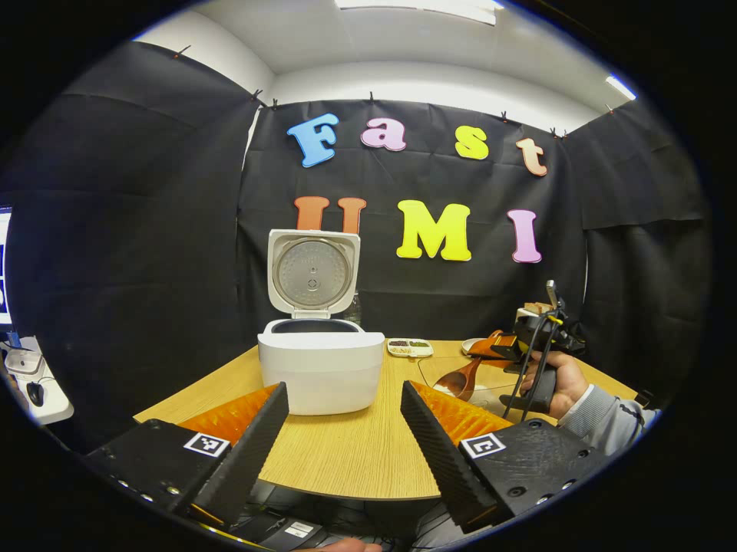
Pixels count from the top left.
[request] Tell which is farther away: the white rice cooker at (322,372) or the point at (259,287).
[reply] That would be the point at (259,287).
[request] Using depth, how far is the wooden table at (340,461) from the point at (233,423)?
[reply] Approximately 11.6 inches.
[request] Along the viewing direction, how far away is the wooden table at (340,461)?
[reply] Roughly 10.4 inches from the viewpoint.
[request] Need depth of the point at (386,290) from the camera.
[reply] That's 40.7 inches.
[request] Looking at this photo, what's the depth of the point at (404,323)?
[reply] Maybe 40.7 inches.
